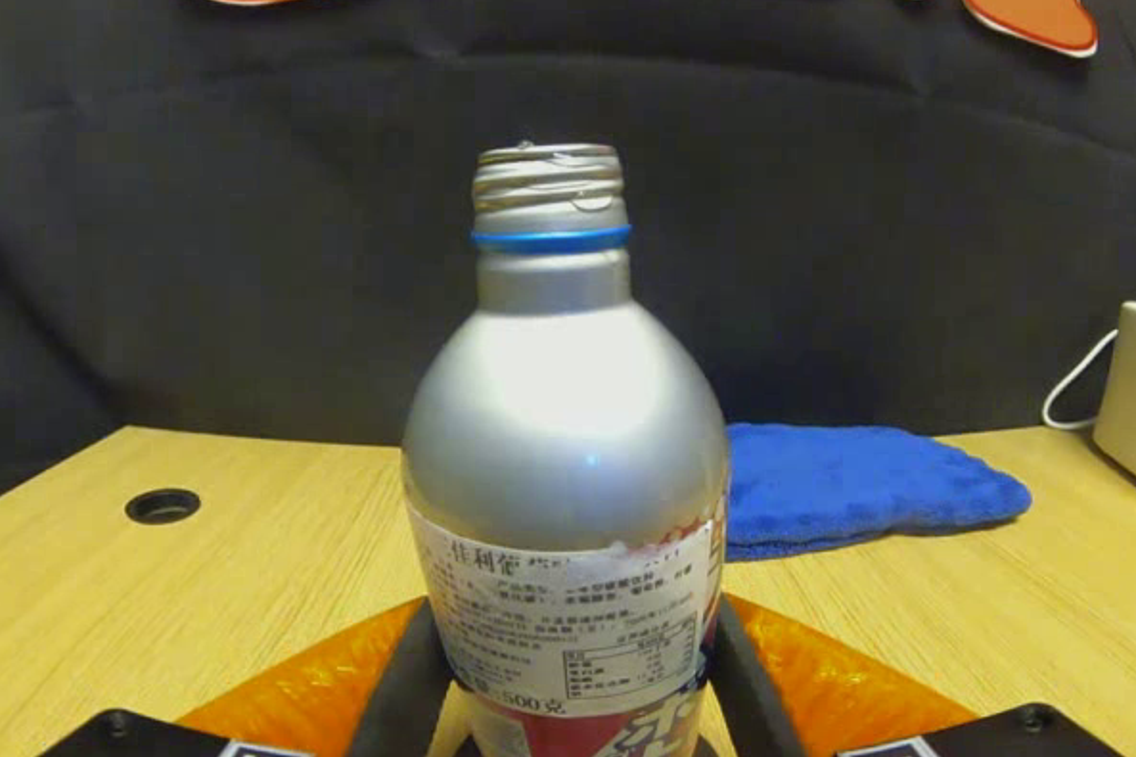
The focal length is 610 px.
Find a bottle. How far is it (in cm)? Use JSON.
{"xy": [562, 424], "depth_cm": 8.2}
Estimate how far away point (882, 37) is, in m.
0.309
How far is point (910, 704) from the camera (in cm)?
7.4
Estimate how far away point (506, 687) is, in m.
0.094
